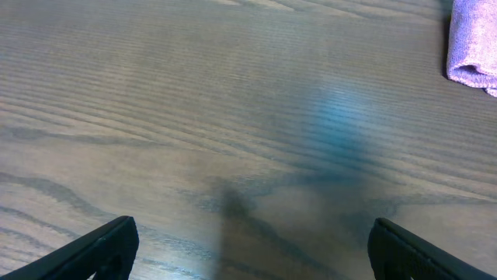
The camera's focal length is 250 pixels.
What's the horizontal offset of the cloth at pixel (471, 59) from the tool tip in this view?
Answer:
Should be 7.4 in to the right.
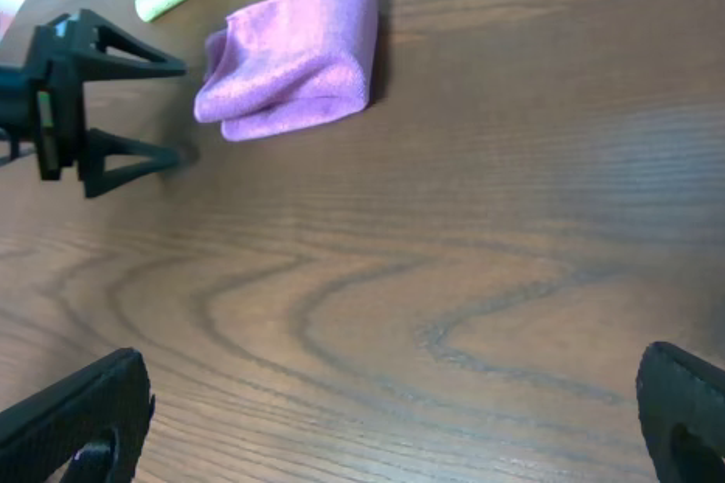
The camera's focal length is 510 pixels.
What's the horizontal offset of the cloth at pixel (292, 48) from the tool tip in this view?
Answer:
Should be 2.8 in to the left.
